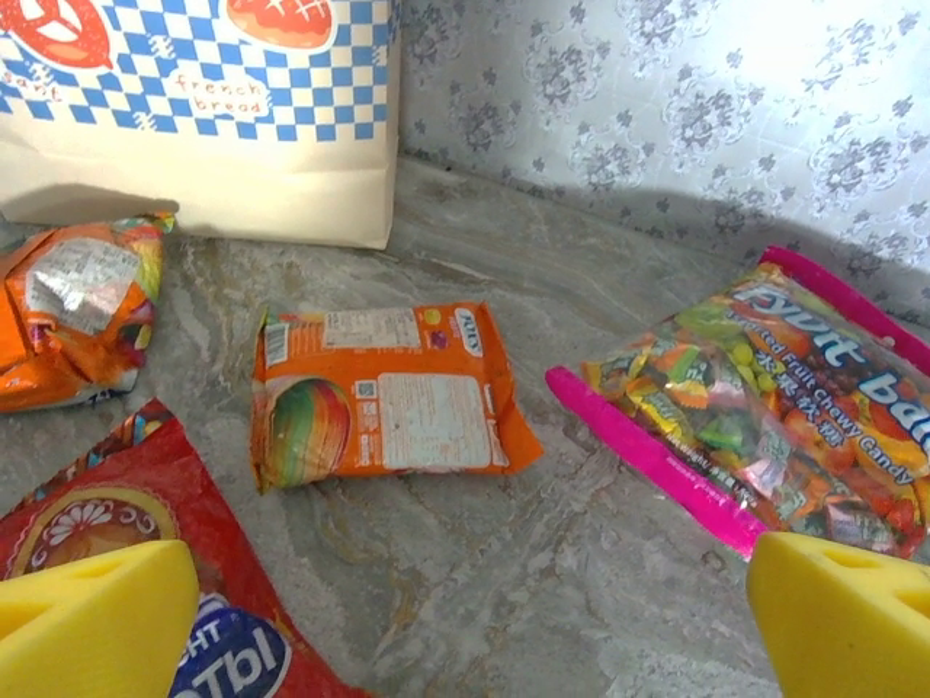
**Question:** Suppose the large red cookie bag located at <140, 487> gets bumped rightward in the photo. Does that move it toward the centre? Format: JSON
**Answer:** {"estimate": "yes"}

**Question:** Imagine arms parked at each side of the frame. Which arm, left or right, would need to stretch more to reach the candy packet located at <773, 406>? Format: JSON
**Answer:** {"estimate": "left"}

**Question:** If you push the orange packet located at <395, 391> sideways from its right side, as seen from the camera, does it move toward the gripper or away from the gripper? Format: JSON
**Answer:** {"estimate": "away from the gripper"}

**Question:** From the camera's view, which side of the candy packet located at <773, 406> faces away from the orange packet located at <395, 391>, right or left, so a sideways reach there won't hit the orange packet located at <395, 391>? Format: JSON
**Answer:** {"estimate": "right"}

